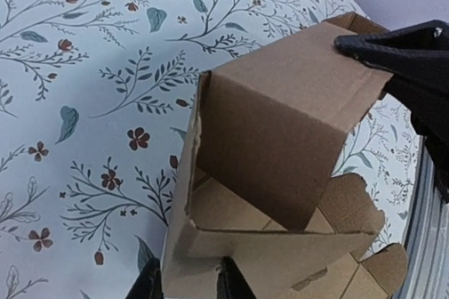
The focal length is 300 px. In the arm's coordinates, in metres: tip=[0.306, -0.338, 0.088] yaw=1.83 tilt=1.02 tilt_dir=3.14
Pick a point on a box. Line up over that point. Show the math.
Box: at (275, 113)
Spot straight below the gripper: (191, 272)
Error right in the image ≈ 0.016 m
Error up in the image ≈ 0.049 m
Image right, in the arm's axes = (cos(yaw), sin(yaw)) = (cos(1.83), sin(1.83)) = (-0.256, 0.967)
Image up, in the arm's axes = (-sin(yaw), cos(yaw)) = (-0.967, -0.256)
Move = error right · image right + error up · image up = 0.016 · (-0.256, 0.967) + 0.049 · (-0.967, -0.256) = (-0.051, 0.003) m
Target = tip + move = (0.306, -0.338) + (-0.051, 0.003) = (0.255, -0.335) m
Length of the move = √((-0.051)² + 0.003²) = 0.051 m
Lined up before the move (within 0.02 m)? 0.051 ≥ 0.02, so no
